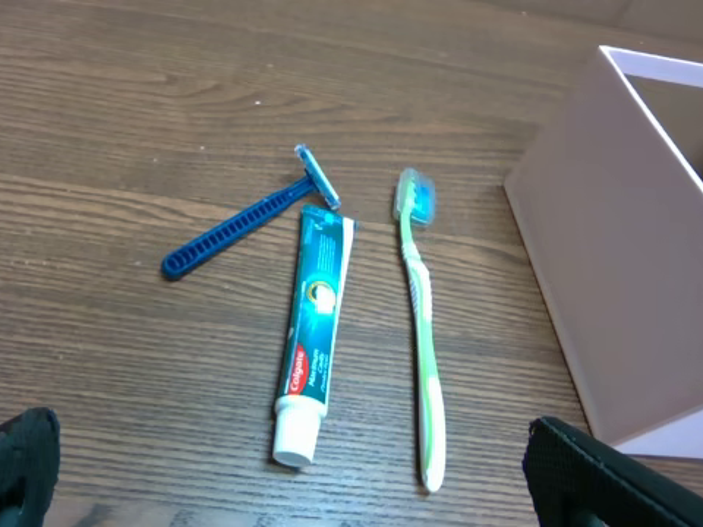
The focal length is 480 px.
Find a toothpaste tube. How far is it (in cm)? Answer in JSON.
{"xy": [325, 226], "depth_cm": 26.6}
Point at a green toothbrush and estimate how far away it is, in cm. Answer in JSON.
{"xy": [416, 207], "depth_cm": 29.7}
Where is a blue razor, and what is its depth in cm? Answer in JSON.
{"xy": [227, 233], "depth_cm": 25.8}
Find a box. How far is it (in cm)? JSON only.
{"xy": [648, 264], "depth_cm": 20.8}
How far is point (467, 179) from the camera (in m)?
0.331
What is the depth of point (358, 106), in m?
0.363
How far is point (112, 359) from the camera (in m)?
0.212
